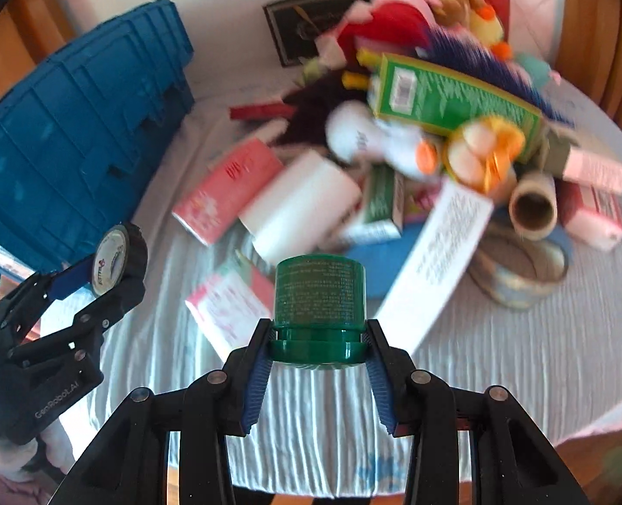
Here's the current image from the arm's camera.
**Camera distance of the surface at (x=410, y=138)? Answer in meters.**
0.198 meters

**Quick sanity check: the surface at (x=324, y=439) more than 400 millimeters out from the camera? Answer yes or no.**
No

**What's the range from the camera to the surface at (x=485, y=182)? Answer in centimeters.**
16.6 centimeters

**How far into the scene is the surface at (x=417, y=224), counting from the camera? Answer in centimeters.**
22.2 centimeters

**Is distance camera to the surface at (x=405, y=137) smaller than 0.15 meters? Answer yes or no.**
No

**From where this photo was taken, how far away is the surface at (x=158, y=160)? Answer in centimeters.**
42.4 centimeters

